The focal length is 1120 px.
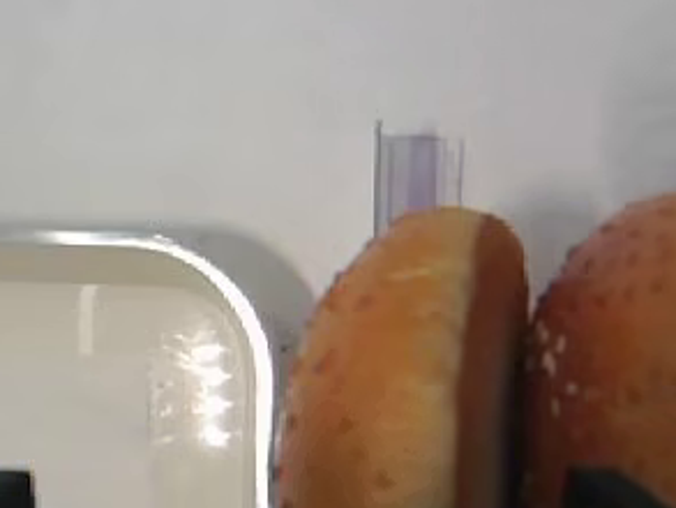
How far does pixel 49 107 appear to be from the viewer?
0.830 ft

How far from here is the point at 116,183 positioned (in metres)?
0.250

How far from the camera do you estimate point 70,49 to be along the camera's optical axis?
9.94 inches

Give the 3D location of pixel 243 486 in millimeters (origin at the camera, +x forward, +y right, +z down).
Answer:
(242, -21, 51)

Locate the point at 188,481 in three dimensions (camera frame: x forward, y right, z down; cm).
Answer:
(24.4, -3.3, 5.0)

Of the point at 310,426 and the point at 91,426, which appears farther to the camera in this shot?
the point at 91,426

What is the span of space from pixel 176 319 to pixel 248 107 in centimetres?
4.9

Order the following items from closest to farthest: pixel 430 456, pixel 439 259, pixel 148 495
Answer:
pixel 430 456 < pixel 439 259 < pixel 148 495

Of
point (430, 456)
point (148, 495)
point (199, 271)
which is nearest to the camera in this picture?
point (430, 456)

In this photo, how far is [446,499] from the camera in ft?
0.422

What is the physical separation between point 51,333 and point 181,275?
3.6 cm

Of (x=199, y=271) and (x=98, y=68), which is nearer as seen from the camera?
(x=199, y=271)

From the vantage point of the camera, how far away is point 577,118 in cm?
23.4

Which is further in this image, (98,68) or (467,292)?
(98,68)

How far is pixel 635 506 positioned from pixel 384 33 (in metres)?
0.153

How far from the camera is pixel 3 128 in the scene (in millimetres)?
255

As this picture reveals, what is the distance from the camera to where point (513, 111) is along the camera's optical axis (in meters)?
0.236

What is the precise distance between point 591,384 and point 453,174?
9.3 cm

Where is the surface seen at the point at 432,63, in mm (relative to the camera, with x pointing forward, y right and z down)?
(239, 20, -40)

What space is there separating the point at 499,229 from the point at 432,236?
15 millimetres

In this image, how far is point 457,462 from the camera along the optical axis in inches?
5.19

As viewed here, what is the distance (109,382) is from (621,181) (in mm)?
117

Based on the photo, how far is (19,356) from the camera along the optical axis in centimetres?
25.1
